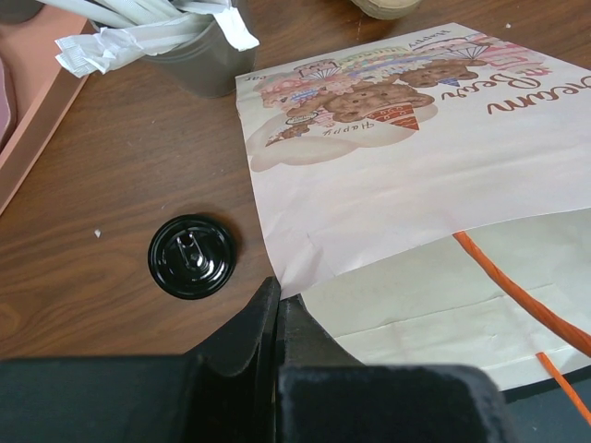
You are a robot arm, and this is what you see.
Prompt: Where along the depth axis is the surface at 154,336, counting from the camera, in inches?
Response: 16.9 inches

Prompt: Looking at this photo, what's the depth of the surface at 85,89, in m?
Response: 0.383 metres

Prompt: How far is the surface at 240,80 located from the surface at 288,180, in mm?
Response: 222 millimetres

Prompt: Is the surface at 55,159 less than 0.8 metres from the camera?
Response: yes

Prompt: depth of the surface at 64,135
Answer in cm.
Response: 39.0 centimetres

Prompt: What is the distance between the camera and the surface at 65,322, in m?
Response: 0.424 metres

